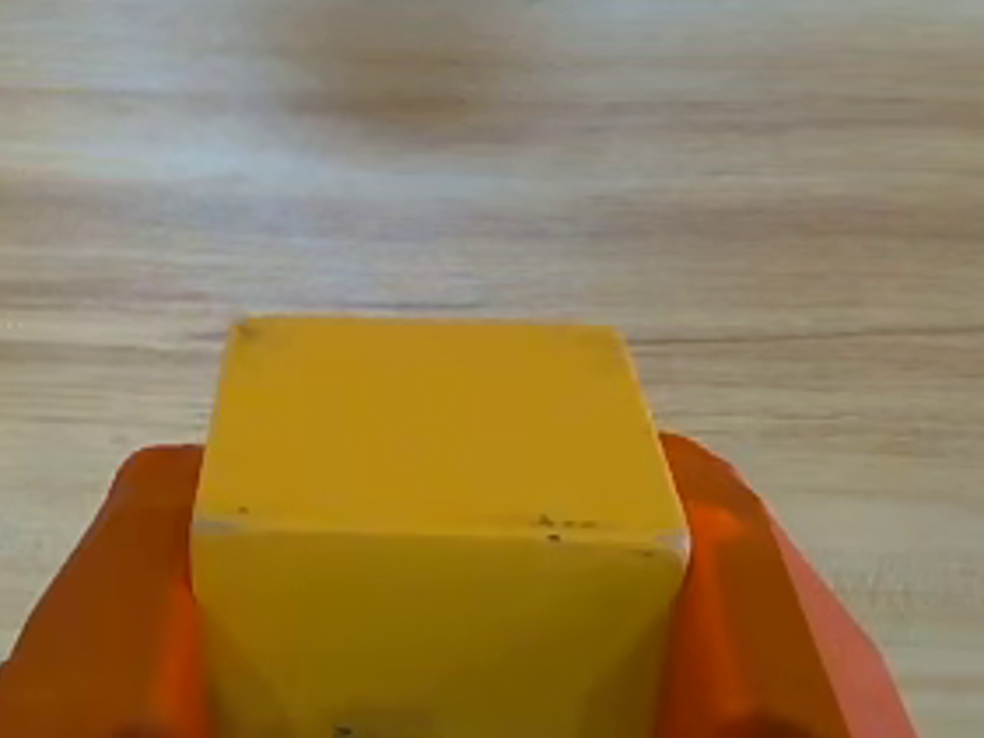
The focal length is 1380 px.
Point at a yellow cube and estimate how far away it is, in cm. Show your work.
Location: (442, 529)
Endpoints: (194, 571), (681, 571)
Apparent span = 681 - 194 = 487 px
Actual span ≈ 4.1 cm
Depth = focal length × actual span / apparent span = 1380 × 4.1 / 487 = 11.6 cm
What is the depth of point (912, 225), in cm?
23.4
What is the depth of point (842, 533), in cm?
26.3
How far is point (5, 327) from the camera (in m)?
0.24
